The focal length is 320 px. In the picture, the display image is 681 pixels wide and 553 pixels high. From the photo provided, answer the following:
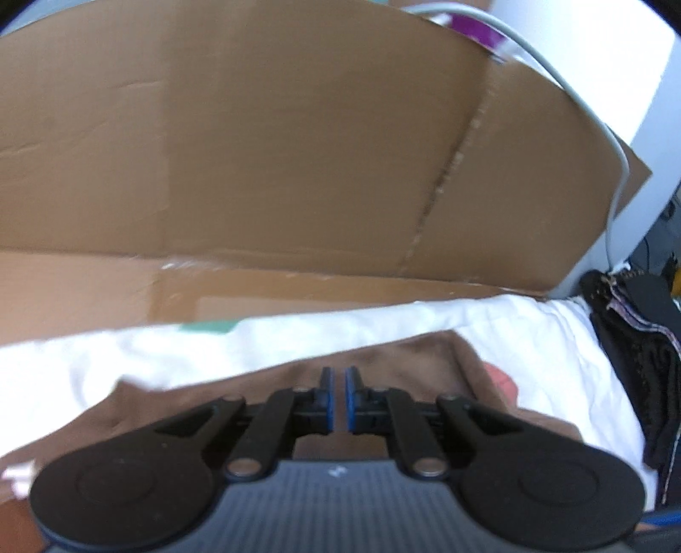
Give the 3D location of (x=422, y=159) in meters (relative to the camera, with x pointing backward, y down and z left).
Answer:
(-0.208, -0.102, -0.063)

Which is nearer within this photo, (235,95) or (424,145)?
(235,95)

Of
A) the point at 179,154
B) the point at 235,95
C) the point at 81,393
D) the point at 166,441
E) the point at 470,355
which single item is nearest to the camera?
the point at 166,441

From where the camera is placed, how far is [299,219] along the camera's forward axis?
0.240 m

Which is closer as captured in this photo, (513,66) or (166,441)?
(166,441)

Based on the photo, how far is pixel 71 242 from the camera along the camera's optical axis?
21.6 centimetres

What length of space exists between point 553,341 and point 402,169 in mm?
214

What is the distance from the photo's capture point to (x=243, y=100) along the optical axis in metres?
0.167

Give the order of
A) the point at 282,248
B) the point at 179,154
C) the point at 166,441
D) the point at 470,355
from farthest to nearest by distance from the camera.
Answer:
1. the point at 282,248
2. the point at 470,355
3. the point at 179,154
4. the point at 166,441

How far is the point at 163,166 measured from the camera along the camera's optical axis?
7.50 inches

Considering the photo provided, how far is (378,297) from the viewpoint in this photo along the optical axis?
0.880 ft

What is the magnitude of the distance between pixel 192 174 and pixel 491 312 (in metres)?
0.271

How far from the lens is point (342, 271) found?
0.920 ft

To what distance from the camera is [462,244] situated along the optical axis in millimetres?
273

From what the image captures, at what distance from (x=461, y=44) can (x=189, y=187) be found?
0.219 meters

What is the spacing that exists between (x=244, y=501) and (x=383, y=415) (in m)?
0.055

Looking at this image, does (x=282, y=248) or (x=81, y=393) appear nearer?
(x=81, y=393)

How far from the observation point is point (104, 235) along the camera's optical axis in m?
0.220

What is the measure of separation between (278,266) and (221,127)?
127 millimetres

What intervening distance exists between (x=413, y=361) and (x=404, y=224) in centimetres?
11.4

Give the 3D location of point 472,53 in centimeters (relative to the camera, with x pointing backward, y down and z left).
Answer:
(-14.6, -16.2, -9.0)

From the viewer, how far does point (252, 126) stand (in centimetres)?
18.1

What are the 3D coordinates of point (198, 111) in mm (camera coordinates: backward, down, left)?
(-167, -125, 92)
